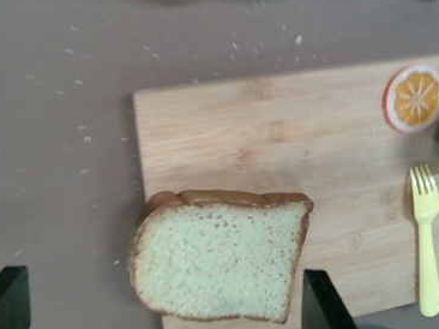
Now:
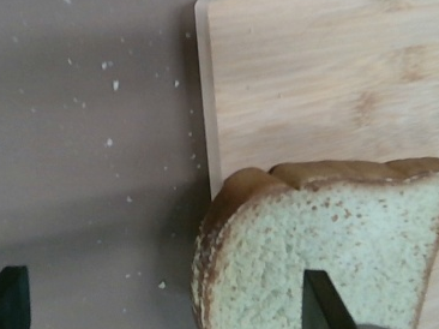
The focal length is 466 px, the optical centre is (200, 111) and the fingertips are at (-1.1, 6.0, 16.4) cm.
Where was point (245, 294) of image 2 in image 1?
[158, 267]
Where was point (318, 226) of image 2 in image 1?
[205, 230]
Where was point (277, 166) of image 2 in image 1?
[183, 191]
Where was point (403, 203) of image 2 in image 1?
[267, 221]
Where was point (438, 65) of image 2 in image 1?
[297, 133]
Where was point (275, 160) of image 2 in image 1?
[182, 187]
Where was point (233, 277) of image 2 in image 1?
[149, 256]
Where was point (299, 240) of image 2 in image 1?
[192, 238]
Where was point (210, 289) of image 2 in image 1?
[135, 262]
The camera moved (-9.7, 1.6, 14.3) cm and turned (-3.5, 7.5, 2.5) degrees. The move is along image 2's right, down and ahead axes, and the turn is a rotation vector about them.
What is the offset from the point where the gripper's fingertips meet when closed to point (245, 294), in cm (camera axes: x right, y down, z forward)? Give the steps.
Match in image 1: (158, 267)
Lens distortion: small
Corrected for the turn = (158, 267) rotated by (3.5, -7.5, -2.5) degrees = (103, 242)
Shift in x = 103 - 245 = -142 px
Pixels from centre = 103 - 200 = -97 px
Depth = (focal length * move right - pixels from centre * move ahead) / shift = (466 * (-9.7) - (-97) * 14.3) / (-142) = (-4520.2 - (-1387.1)) / (-142) = -3133.1 / (-142) = 22.1 cm
Right of the camera = (x - centre x) * depth / focal length = (245 - 200) * 22.1 / 466 = 2.1 cm
Down from the camera = (y - centre y) * depth / focal length = (294 - 111) * 22.1 / 466 = 8.7 cm
From the fingertips = (right, down, depth) - fingertips = (2.1, 8.7, 22.1) - (-1.1, 6.0, 16.4) = (3.2, 2.7, 5.7) cm
Would the fingertips close on that exact spot? no
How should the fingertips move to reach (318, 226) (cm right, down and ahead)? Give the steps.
Match in image 1: (205, 230)
Lens distortion: small
Corrected for the turn = (205, 230) rotated by (3.5, -7.5, -2.5) degrees = (149, 202)
Shift in x = 149 - 318 = -169 px
Pixels from centre = 149 - 200 = -51 px
Depth = (focal length * move right - pixels from centre * move ahead) / shift = (466 * (-9.7) - (-51) * 14.3) / (-169) = (-4520.2 - (-729.3)) / (-169) = -3790.9 / (-169) = 22.4 cm
Right of the camera = (x - centre x) * depth / focal length = (318 - 200) * 22.4 / 466 = 5.7 cm
Down from the camera = (y - centre y) * depth / focal length = (226 - 111) * 22.4 / 466 = 5.5 cm
From the fingertips = (right, down, depth) - fingertips = (5.7, 5.5, 22.4) - (-1.1, 6.0, 16.4) = (6.8, -0.5, 6.0) cm
Would the fingertips close on that exact spot? no
